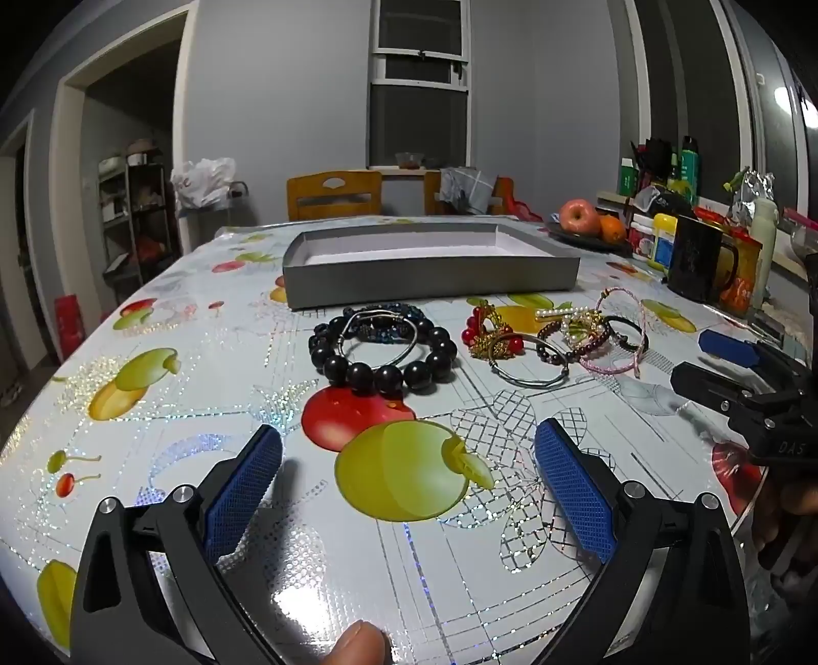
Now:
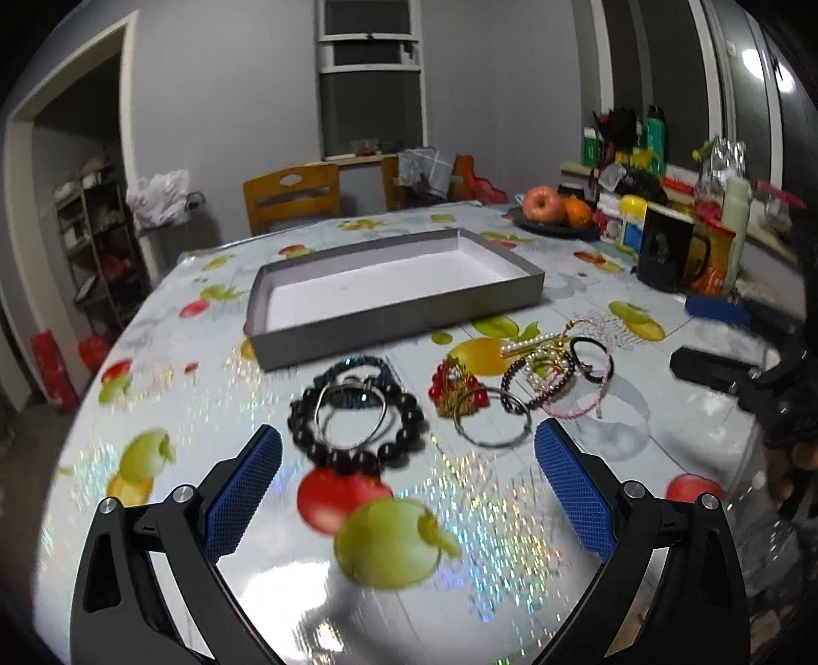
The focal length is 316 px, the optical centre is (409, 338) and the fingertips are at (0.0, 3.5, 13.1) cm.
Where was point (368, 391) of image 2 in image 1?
[399, 321]
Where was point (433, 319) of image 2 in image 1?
[469, 285]
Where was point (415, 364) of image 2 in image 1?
[449, 316]
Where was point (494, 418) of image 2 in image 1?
[529, 364]
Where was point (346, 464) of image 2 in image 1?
[366, 382]
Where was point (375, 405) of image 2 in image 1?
[405, 340]
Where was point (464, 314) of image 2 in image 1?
[500, 286]
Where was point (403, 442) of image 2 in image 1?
[432, 369]
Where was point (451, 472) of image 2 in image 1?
[483, 404]
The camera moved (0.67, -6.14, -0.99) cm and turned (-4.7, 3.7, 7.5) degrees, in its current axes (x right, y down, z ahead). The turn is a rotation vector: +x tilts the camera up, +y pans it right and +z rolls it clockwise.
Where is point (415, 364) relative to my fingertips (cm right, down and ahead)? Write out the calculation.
Same point in image 1: (449, 316)
Lens distortion: small
Corrected for the turn = (449, 316) rotated by (4.7, -3.7, -7.5) degrees = (424, 286)
Disparity in y = 286 - 364 = -78 px
Pixels from centre = 286 - 338 = -52 px
Depth = (focal length × move down - pixels from centre × move ahead) / disparity = (316 × (-6.14) - (-52) × (-0.99)) / (-78) = (-1940.24 - 51.48) / (-78) = -1991.72 / (-78) = 25.5 cm
Right of the camera = (x - centre x) × depth / focal length = (415 - 409) × 25.5 / 316 = 0.5 cm
Down from the camera = (y - centre y) × depth / focal length = (364 - 338) × 25.5 / 316 = 2.1 cm
From the fingertips = (right, down, depth) - fingertips = (0.5, 2.1, 25.5) - (0.0, 3.5, 13.1) = (0.5, -1.4, 12.4) cm
If I closed now, would that point be between the fingertips? no
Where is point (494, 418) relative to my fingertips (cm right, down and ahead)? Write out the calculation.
Same point in image 1: (529, 364)
Lens distortion: small
Corrected for the turn = (529, 364) rotated by (4.7, -3.7, -7.5) degrees = (507, 324)
Disparity in y = 324 - 418 = -94 px
Pixels from centre = 324 - 338 = -14 px
Depth = (focal length × move down - pixels from centre × move ahead) / disparity = (316 × (-6.14) - (-14) × (-0.99)) / (-94) = (-1940.24 - 13.86) / (-94) = -1954.1 / (-94) = 20.8 cm
Right of the camera ≈ 5.8 cm
Down from the camera ≈ 5.5 cm
From the fingertips = (right, down, depth) - fingertips = (5.8, 5.5, 20.8) - (0.0, 3.5, 13.1) = (5.8, 2.0, 7.7) cm
If I closed now, would that point be between the fingertips? no
